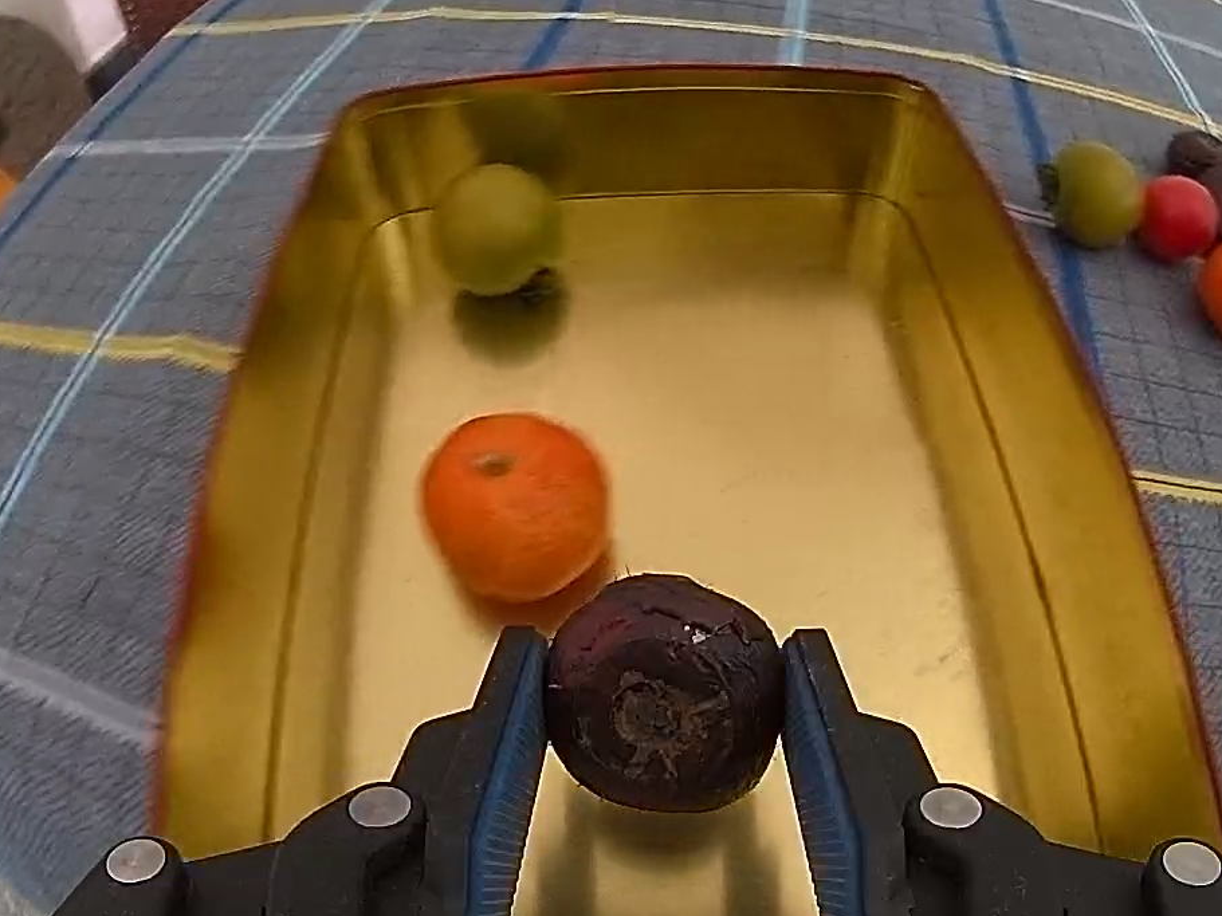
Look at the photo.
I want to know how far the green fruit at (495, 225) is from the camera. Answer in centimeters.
21.3 centimeters

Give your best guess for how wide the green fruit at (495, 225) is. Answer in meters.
0.035 meters

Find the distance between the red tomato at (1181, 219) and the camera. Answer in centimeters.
23.8 centimeters

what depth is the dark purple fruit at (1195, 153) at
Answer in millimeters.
269 millimeters

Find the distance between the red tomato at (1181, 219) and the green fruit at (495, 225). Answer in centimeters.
22.7 centimeters

